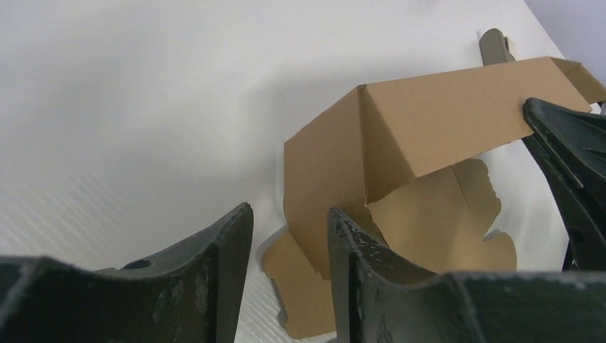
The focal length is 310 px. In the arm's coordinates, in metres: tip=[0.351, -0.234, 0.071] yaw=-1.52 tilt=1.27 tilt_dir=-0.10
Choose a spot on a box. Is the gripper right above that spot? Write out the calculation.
Box: at (400, 143)
Going straight down, the gripper lands at: (252, 228)
Gap right in the image ~ 0.032 m
Gap up in the image ~ 0.023 m
Image right, in the arm's axes = (cos(yaw), sin(yaw)) = (cos(-1.52), sin(-1.52)) = (0.051, -0.999)
Image up, in the arm's axes = (-sin(yaw), cos(yaw)) = (0.999, 0.051)
Move = gap right * image right + gap up * image up = 0.032 * (0.051, -0.999) + 0.023 * (0.999, 0.051) = (0.025, -0.031) m
New position = tip + move = (0.351, -0.234) + (0.025, -0.031) = (0.376, -0.265) m
Distance to move = sqrt(0.025**2 + (-0.031)**2) = 0.040 m
Lined up (within 0.02 m)? 0.040 >= 0.02, so no
